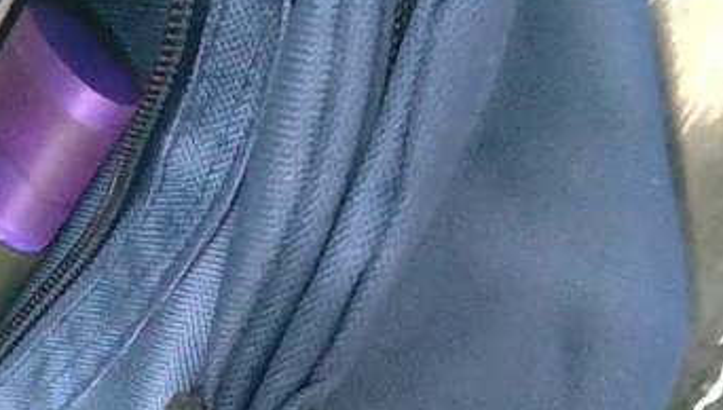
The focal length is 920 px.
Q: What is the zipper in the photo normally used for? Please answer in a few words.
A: Opening and closing fabric items.
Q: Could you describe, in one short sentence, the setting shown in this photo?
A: It is a close-up view dominated by blue fabric, with little of the surroundings visible.
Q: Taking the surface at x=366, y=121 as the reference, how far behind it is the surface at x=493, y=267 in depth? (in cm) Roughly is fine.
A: 4 cm, approximately.
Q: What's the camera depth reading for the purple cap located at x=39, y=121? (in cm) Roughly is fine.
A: It's roughly 13 cm from the lens.
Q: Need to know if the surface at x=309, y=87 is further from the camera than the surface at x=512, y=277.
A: No.
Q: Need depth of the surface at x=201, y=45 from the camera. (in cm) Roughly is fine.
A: Looks like 13 cm.
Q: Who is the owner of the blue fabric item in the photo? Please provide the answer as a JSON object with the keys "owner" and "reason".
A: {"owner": null, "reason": "The owner cannot be determined from the photo."}
